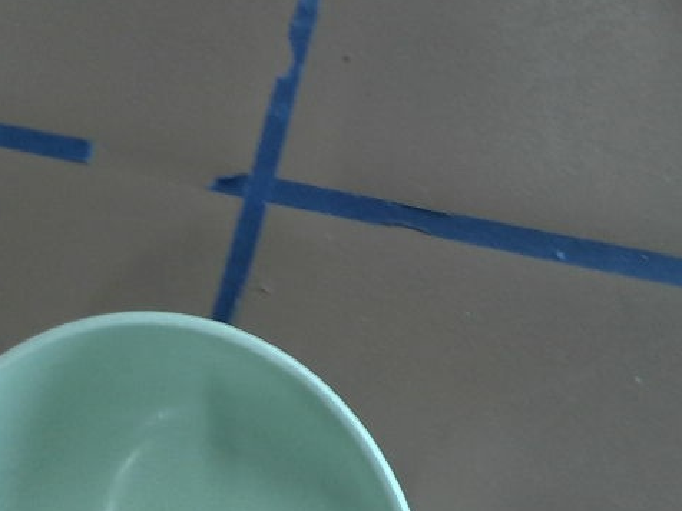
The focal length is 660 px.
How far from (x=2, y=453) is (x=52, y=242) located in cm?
10.3

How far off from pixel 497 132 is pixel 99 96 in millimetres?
160

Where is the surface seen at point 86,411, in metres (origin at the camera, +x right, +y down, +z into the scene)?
(-0.071, 0.044, 0.189)

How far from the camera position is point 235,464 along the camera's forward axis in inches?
7.95

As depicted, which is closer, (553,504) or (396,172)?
(553,504)

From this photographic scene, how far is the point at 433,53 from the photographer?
0.828ft

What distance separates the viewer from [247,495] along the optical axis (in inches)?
7.94

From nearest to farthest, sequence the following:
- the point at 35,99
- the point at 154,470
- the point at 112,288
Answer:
the point at 154,470 < the point at 112,288 < the point at 35,99

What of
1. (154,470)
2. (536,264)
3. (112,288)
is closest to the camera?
(154,470)

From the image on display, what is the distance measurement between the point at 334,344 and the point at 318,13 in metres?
0.132

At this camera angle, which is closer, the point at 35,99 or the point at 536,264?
the point at 536,264

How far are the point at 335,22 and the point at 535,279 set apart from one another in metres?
0.127

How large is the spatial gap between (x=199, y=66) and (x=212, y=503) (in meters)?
0.165

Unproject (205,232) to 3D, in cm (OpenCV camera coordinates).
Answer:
(-5.1, -0.9, 25.3)

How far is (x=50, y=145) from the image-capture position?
0.272 meters

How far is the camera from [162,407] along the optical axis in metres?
0.198

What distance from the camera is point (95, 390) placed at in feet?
0.612

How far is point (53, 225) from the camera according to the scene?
0.867 feet

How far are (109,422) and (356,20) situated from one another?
17.2cm

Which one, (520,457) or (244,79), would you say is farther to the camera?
(244,79)

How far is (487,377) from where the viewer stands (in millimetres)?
226

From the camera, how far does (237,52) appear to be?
0.873 feet

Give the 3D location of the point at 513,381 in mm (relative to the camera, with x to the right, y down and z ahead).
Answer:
(59, 43, 224)
